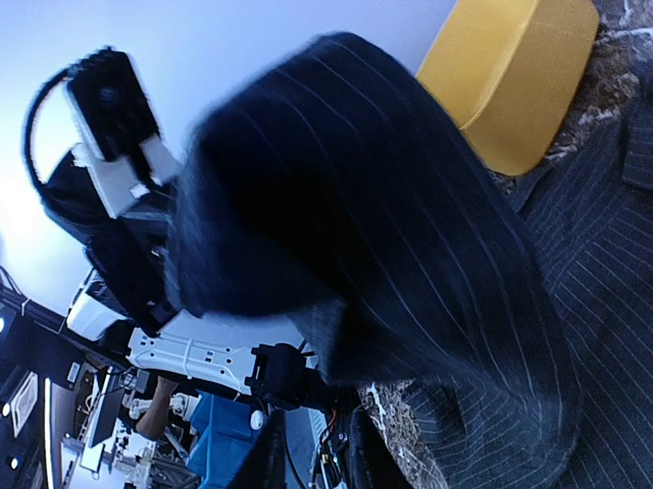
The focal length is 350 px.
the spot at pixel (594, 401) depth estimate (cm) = 18
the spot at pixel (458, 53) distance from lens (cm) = 44
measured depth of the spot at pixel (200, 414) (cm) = 84
